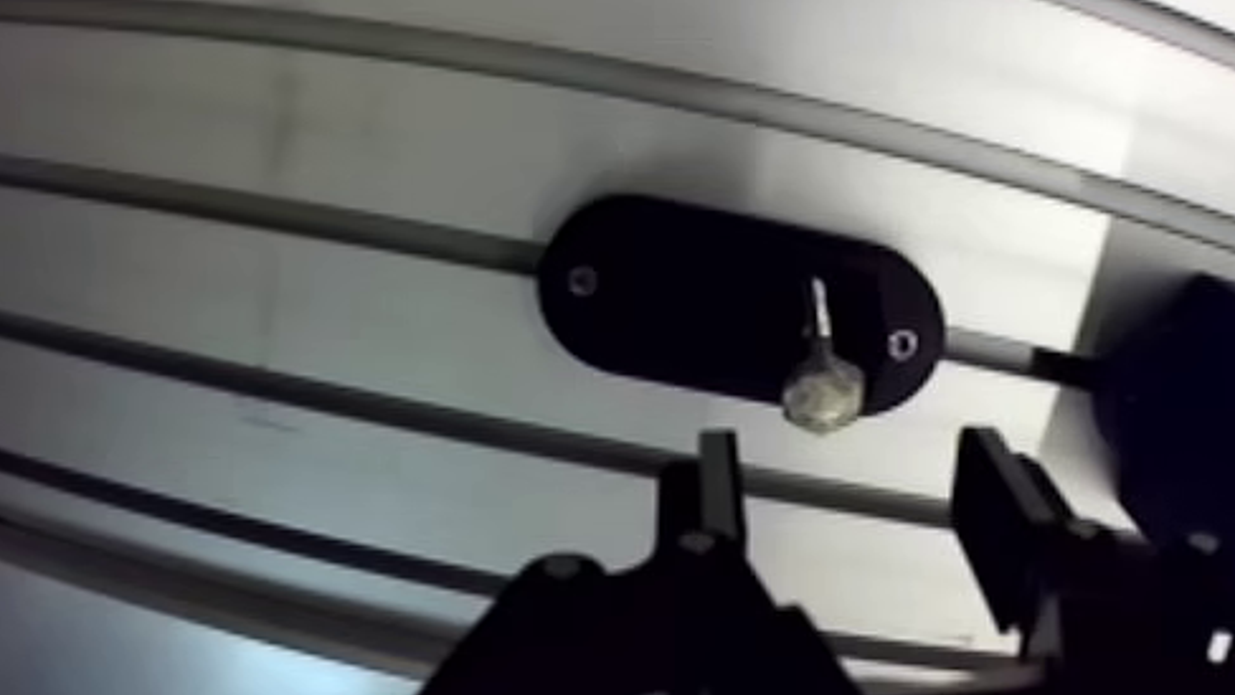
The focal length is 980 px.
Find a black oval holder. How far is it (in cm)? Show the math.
Location: (675, 277)
Edges: (538, 267), (941, 345)
Span in the image = √((941 − 538)² + (345 − 267)²) = 410 px
Real span ≈ 10.4 cm
Distance = focal length × real span / span in the image = 980 × 10.4 / 410 = 24.9 cm
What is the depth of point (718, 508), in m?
0.148
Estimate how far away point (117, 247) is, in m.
0.246
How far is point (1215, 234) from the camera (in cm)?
24.8
